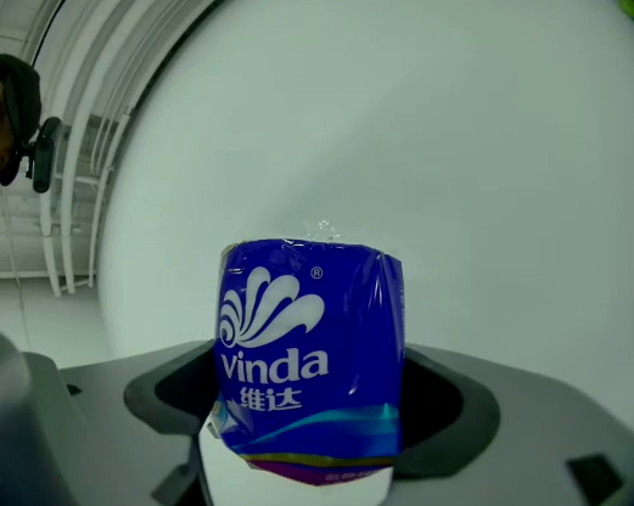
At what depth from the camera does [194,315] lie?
11.45 inches

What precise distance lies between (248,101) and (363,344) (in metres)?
0.359

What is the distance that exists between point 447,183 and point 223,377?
8.33 inches

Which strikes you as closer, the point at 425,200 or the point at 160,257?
the point at 425,200

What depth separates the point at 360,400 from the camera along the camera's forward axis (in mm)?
66

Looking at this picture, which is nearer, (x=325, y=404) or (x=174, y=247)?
(x=325, y=404)

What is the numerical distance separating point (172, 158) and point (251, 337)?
1.677ft

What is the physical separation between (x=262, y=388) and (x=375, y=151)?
0.666ft

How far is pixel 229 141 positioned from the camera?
0.834 feet

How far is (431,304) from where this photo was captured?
0.482 feet

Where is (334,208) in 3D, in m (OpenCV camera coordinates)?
(0.018, -0.045, 0.183)

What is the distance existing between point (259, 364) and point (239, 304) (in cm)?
2.7

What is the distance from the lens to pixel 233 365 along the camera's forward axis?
70mm

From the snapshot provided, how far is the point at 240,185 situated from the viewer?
0.239m

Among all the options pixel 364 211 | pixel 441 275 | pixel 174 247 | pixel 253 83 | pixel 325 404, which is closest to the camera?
pixel 325 404

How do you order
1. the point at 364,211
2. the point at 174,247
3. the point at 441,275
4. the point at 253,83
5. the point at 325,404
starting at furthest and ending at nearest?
the point at 174,247 → the point at 253,83 → the point at 364,211 → the point at 441,275 → the point at 325,404

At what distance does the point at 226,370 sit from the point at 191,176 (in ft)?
1.210

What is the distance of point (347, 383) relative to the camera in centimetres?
6.7

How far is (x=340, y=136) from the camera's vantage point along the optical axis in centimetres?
17.9

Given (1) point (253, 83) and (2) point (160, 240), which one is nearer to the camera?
(1) point (253, 83)

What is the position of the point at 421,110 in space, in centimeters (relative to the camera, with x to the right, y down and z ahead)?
(10.6, -14.1, 14.3)

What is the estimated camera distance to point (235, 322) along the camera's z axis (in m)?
0.072

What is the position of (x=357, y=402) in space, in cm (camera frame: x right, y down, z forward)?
(1.8, 6.3, 6.5)
